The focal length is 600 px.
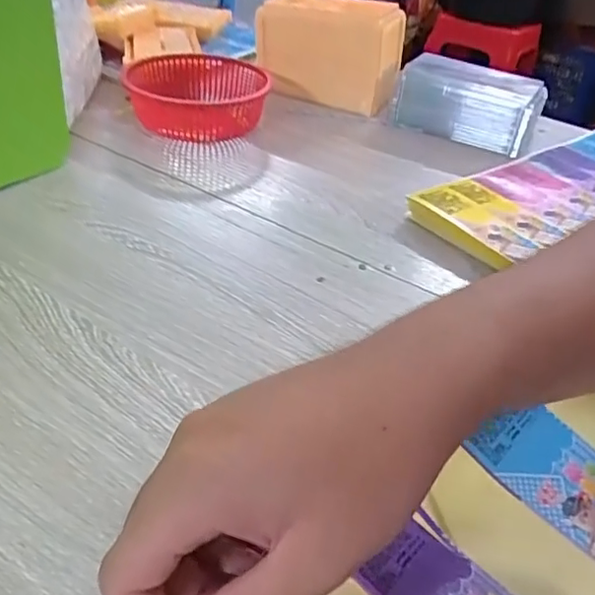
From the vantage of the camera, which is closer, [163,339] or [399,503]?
[399,503]

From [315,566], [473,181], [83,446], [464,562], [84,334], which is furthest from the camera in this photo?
[473,181]

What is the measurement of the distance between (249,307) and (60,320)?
0.109m

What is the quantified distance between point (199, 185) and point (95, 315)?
173 mm

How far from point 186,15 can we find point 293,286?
59.0 centimetres

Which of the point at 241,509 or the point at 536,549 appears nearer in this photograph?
the point at 241,509

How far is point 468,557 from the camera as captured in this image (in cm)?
24.7

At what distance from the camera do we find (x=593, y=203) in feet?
1.622

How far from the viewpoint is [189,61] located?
0.616m

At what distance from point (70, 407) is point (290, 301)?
14.2 cm

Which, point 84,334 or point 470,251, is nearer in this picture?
point 84,334

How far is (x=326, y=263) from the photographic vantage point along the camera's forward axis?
40.7 centimetres

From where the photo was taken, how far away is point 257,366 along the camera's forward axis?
323 mm

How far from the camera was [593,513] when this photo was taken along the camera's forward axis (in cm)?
26.0

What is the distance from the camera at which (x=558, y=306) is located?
0.716 feet

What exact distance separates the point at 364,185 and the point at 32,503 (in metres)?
0.360

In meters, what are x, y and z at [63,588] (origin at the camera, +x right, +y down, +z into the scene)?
(-0.088, 0.110, 0.226)

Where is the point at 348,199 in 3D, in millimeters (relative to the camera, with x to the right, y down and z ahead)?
(41, -79, 484)

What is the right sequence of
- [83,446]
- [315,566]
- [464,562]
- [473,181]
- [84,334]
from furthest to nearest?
1. [473,181]
2. [84,334]
3. [83,446]
4. [464,562]
5. [315,566]

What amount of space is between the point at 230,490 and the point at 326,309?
0.663ft

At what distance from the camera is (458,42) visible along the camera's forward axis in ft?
8.369

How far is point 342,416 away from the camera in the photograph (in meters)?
0.189

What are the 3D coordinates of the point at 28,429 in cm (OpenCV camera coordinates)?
(-12.6, 6.2, 28.0)
